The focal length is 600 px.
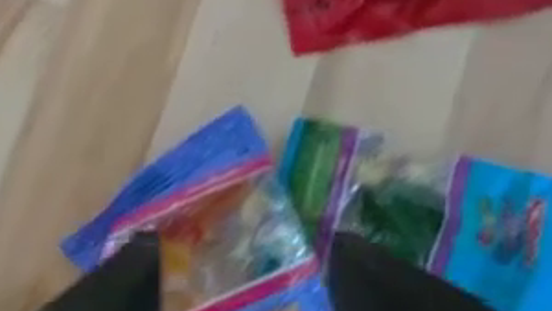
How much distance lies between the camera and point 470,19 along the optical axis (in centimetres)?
20.6

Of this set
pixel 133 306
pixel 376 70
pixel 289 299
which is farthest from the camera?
pixel 376 70

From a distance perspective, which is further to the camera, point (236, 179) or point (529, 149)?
point (529, 149)

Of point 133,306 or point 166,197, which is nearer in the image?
point 133,306

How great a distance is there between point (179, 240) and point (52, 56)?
0.076 m

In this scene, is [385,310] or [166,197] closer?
[385,310]

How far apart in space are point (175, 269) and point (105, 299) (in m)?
0.110

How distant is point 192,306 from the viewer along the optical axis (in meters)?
0.182

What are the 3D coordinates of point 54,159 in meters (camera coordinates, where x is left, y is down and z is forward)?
(0.074, 0.001, 0.190)

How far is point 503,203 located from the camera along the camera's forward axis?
19.4cm

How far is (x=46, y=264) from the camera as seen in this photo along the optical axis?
0.613 feet

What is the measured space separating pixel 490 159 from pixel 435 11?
5.1cm

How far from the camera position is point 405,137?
20.2 cm

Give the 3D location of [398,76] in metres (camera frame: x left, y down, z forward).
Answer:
(-0.039, -0.026, 0.204)

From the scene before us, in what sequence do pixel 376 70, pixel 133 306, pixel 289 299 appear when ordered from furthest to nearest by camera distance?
pixel 376 70
pixel 289 299
pixel 133 306

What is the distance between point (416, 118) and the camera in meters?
0.203

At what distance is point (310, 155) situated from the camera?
7.48 inches

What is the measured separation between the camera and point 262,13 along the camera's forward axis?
20.1cm

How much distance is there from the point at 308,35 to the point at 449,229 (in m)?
0.076

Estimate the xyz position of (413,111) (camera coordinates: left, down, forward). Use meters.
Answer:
(-0.044, -0.014, 0.203)

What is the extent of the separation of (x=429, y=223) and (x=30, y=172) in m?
0.128

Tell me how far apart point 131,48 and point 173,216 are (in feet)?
0.193

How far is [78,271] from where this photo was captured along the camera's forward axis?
7.38 inches
